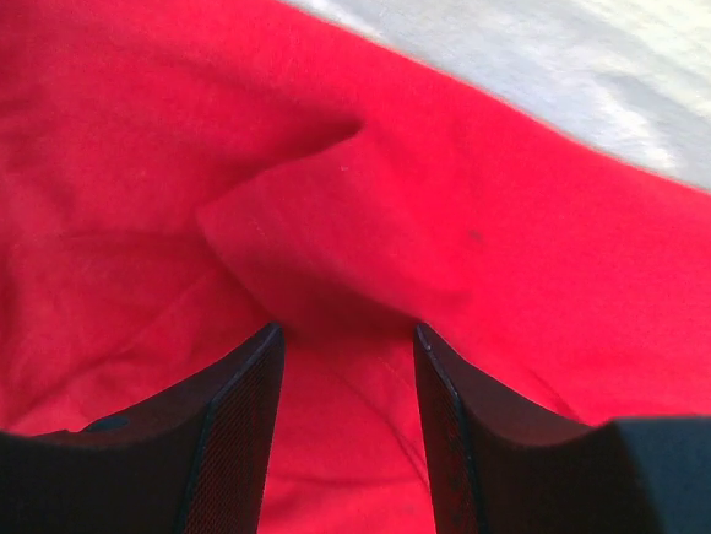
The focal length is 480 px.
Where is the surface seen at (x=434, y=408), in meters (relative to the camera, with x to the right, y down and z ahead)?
(0.017, 0.030, 0.101)

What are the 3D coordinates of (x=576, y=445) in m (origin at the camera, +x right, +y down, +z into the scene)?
(0.019, 0.015, 0.040)

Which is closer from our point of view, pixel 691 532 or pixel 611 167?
pixel 691 532

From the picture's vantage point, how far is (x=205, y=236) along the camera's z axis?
145 millimetres

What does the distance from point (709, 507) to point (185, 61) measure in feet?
0.47

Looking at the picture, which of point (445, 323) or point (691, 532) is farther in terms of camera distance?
point (445, 323)

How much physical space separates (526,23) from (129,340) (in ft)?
0.52

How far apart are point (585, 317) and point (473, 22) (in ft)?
0.36

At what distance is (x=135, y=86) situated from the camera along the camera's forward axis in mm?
132

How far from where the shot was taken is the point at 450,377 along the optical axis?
0.10 m

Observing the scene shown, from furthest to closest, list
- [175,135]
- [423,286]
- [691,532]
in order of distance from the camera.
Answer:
1. [423,286]
2. [175,135]
3. [691,532]

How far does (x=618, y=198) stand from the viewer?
16.8 cm

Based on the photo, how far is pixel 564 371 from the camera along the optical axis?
0.17m

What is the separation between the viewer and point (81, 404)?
6.03 inches

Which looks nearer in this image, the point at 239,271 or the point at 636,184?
the point at 239,271

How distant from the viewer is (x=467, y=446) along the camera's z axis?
6.8cm

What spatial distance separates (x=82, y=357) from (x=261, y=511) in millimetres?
81

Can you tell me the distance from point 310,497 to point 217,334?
0.07m

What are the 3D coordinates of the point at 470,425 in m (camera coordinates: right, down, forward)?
(0.018, 0.024, 0.072)

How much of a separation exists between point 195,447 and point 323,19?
0.392ft

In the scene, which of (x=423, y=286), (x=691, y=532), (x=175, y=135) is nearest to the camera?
(x=691, y=532)

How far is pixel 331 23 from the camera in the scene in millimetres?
139

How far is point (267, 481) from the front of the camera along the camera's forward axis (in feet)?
0.55
